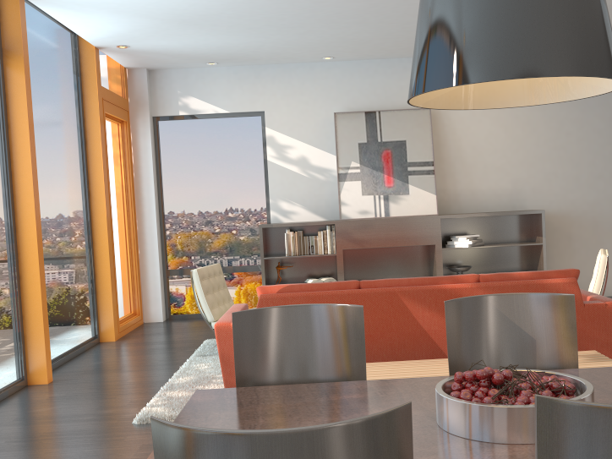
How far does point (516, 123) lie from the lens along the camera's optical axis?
941 centimetres

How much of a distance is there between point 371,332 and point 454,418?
9.15 ft

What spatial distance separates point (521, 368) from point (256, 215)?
7046 mm

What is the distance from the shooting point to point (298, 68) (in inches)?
373

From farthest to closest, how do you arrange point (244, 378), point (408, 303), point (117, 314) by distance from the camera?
point (117, 314) → point (408, 303) → point (244, 378)

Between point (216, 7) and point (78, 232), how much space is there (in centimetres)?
274

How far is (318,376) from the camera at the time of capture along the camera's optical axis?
9.08 ft

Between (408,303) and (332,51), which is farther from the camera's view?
(332,51)

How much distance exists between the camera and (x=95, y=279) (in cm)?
815

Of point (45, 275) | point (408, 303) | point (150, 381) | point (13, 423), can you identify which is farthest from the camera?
point (45, 275)

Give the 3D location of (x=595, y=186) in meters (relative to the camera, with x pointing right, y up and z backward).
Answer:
(3.69, 0.55, -9.40)

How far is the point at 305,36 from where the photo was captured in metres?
8.03

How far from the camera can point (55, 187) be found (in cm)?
723

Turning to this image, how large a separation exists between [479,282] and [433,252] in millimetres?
4175

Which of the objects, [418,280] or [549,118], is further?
[549,118]

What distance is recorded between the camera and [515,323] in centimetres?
277

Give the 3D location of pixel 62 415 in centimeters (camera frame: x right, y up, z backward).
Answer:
(-167, -127, -518)

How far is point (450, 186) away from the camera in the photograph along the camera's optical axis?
9.46 m

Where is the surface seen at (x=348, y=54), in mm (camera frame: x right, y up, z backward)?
(516, 2102, -9057)

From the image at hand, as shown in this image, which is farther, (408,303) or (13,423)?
(13,423)

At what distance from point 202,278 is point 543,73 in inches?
214

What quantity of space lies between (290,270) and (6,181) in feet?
13.3

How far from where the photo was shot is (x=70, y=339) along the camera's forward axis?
7378 mm
